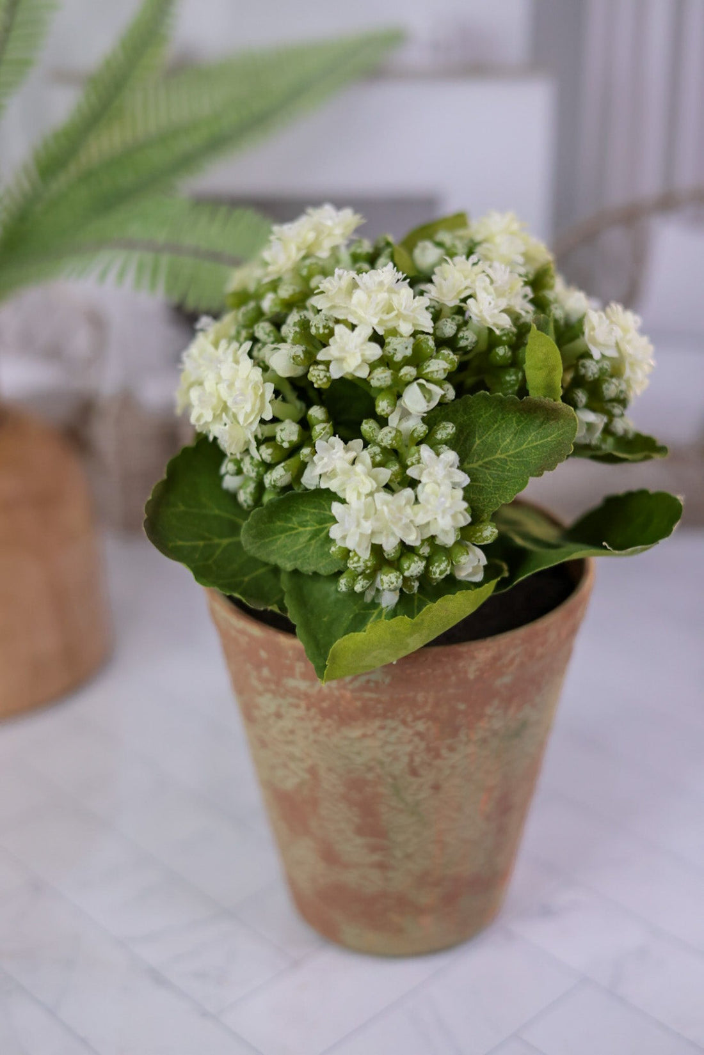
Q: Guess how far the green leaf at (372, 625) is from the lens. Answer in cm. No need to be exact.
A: 42
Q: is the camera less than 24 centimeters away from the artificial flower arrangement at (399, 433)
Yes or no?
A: No.
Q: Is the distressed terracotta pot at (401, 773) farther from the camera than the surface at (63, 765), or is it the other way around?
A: surface at (63, 765)
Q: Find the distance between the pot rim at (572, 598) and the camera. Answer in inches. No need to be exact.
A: 19
